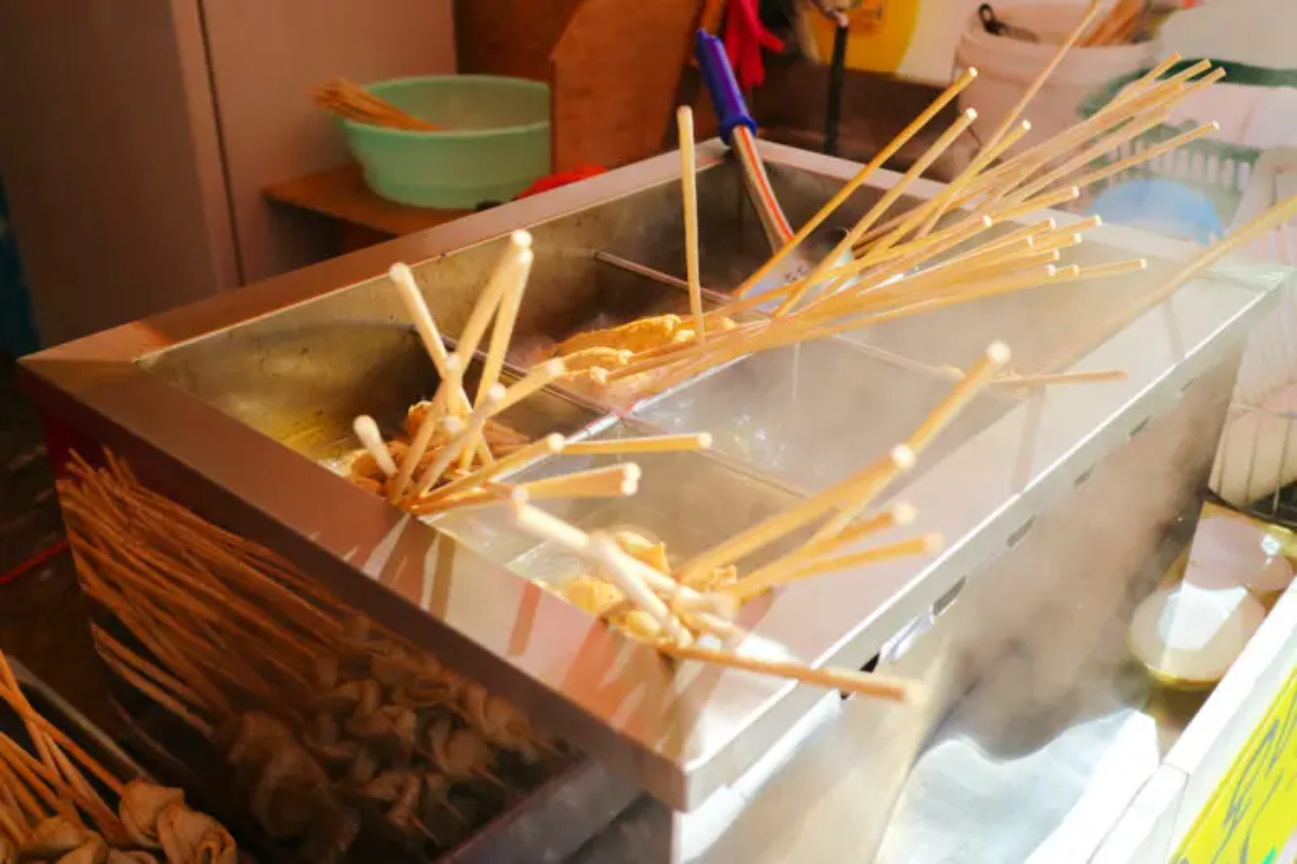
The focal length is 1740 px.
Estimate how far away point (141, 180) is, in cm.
203.5
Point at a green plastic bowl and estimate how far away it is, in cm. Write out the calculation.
Pixel: (467, 141)
Endpoints: (354, 154), (548, 127)
Apparent span = sqrt((548 - 354)**2 + (154 - 127)**2) = 196 px
Real span ~ 21.8 cm
Depth = focal length * real span / apparent span = 1740 * 21.8 / 196 = 193.5 cm
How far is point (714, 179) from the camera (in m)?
1.429
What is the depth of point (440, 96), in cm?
210.7
